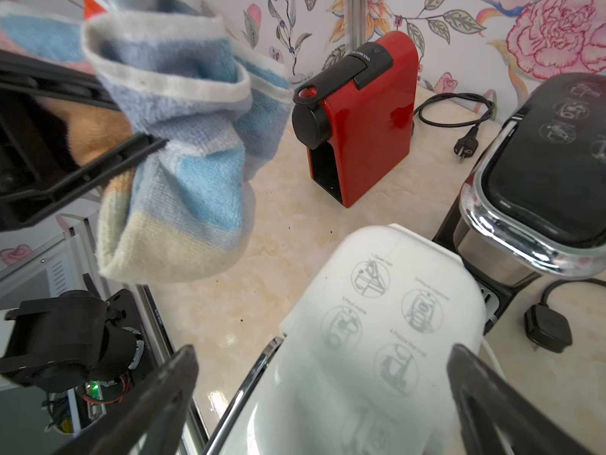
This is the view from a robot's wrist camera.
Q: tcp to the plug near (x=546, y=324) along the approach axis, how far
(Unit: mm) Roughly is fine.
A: 161
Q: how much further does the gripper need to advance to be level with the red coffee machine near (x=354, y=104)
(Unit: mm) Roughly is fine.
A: 303
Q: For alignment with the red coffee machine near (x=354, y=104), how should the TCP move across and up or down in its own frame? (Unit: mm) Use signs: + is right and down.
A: (40, -62)
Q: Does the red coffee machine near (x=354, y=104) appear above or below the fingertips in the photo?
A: Above
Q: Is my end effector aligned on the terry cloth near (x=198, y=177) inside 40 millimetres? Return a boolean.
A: False
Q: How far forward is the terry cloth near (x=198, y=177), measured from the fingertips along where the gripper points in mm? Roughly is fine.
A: 40
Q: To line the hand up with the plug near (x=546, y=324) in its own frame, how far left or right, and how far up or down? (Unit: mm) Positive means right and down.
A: (270, 157)
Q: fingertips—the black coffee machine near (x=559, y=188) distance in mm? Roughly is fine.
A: 195
